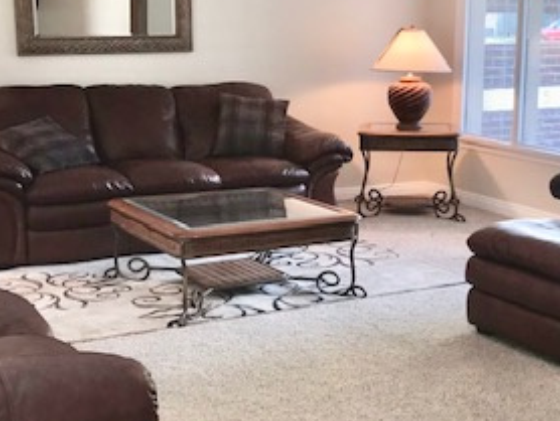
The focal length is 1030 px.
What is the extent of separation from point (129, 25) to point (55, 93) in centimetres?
73

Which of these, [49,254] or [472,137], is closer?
[49,254]

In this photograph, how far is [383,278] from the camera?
5.29 meters

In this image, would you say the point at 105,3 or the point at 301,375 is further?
the point at 105,3

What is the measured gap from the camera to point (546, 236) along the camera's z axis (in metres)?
4.10

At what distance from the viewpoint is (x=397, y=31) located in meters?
7.31

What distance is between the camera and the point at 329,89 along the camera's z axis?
23.9 feet

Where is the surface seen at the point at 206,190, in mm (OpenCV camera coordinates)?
(-411, -113, 5783)

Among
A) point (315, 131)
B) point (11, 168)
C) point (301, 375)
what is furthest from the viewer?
point (315, 131)

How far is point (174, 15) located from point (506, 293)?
3385mm

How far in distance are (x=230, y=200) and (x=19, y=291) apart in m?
1.13

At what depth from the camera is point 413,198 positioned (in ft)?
23.0

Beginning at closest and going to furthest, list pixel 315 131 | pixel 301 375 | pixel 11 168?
pixel 301 375 < pixel 11 168 < pixel 315 131

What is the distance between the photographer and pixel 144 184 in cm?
568

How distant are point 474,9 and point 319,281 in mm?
2907

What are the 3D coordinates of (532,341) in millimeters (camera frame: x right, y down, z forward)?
(1003, 519, 4048)

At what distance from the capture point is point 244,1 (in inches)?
271

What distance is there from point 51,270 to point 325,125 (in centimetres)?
257

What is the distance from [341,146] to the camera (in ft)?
20.3

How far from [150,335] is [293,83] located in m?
3.16

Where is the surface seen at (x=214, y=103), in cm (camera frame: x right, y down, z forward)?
(-41, -68, 653)

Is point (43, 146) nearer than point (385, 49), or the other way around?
point (43, 146)

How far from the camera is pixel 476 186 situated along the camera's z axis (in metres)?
7.25
